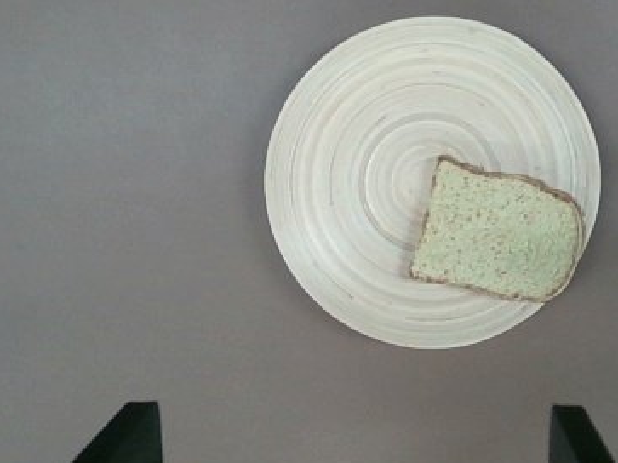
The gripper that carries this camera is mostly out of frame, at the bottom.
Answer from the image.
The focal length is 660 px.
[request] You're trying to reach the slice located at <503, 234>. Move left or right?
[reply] Pretty sure it's right.
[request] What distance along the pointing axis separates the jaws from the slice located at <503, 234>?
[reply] The slice located at <503, 234> is 0.44 m ahead.
